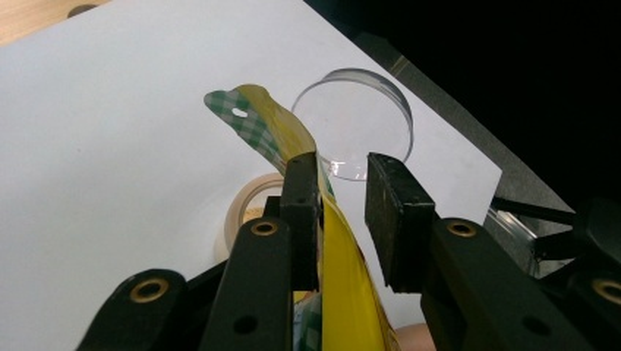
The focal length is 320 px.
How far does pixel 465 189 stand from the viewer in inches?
16.59

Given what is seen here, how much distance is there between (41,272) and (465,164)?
1.546 ft

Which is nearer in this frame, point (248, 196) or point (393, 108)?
point (393, 108)

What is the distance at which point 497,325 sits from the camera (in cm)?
5.0

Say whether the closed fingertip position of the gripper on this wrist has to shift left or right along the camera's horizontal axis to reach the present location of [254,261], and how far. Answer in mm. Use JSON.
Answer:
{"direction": "left", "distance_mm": 21}

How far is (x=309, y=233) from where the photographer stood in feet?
0.265

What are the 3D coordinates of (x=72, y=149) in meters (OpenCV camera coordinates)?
(-0.208, -0.023, 0.276)

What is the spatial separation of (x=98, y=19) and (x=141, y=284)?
1.251 ft

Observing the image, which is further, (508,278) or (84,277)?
(84,277)

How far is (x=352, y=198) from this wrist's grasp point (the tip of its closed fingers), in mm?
250

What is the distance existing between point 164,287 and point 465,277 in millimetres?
58

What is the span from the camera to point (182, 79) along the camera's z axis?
34.0 cm

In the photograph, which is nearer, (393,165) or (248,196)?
(393,165)

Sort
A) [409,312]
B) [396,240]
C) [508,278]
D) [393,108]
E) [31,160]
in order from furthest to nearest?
1. [409,312]
2. [31,160]
3. [393,108]
4. [396,240]
5. [508,278]

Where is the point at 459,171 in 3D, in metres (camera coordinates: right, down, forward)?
(0.202, -0.005, 0.431)

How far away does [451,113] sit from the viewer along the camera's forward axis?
53.40 inches

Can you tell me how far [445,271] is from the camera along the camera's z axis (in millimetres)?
68

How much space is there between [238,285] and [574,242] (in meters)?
0.417

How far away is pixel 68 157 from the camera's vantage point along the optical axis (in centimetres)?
27.2

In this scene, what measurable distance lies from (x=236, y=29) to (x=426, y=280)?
0.395 metres

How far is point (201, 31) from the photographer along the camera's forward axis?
0.374 m

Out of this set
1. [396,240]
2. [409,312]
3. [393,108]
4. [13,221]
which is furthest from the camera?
[409,312]

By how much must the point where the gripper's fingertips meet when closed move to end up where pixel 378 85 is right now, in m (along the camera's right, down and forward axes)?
(0.029, -0.053, 0.069)

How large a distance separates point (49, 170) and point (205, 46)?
205mm

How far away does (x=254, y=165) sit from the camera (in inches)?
13.02

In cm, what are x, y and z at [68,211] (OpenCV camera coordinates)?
(-19.8, 2.9, 25.7)

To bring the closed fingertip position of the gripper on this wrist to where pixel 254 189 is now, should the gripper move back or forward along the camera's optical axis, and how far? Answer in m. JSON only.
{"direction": "forward", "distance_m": 0.110}
